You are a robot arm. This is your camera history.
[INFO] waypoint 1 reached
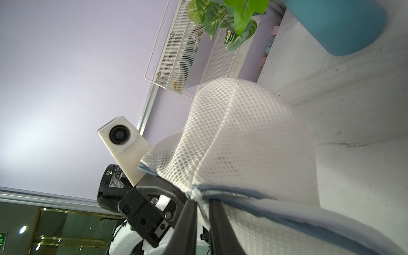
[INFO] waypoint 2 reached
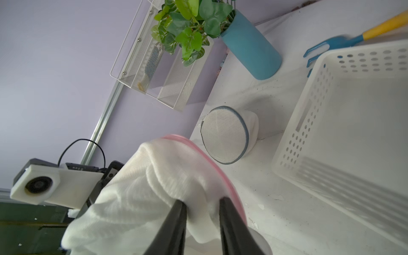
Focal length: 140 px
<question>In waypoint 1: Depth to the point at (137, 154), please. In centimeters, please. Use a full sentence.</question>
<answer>Seen from the camera, the point at (137, 154) lies at a depth of 18.4 cm.</answer>
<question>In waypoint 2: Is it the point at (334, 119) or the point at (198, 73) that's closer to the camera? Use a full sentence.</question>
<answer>Measured from the camera, the closer of the point at (334, 119) and the point at (198, 73) is the point at (334, 119).</answer>
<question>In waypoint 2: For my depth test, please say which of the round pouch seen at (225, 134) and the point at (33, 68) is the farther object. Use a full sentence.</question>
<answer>Of the round pouch seen at (225, 134) and the point at (33, 68), the camera is farther from the point at (33, 68).</answer>
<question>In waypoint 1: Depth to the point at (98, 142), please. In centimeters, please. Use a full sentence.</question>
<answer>Looking through the camera, the point at (98, 142) is about 55.4 cm away.</answer>
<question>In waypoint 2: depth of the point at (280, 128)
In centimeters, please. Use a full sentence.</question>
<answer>From where the picture was taken, the point at (280, 128) is about 39.8 cm away.</answer>
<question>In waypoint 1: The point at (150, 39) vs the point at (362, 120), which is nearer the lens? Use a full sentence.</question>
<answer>Of the point at (150, 39) and the point at (362, 120), the one in front from the camera's view is the point at (362, 120).</answer>
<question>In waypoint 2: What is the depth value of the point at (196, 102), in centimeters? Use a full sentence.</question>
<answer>The point at (196, 102) is at a depth of 79.6 cm.</answer>
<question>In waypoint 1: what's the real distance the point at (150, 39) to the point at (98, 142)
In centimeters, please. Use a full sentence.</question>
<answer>The point at (150, 39) and the point at (98, 142) are 41.6 cm apart.</answer>
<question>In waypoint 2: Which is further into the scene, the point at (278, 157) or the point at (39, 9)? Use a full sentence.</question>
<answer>In terms of distance to the camera, between the point at (278, 157) and the point at (39, 9) the larger belongs to the point at (39, 9).</answer>
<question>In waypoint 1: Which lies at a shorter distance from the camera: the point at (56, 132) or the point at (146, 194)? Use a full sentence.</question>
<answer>The point at (56, 132) and the point at (146, 194) differ in depth, and the closer of them is the point at (146, 194).</answer>
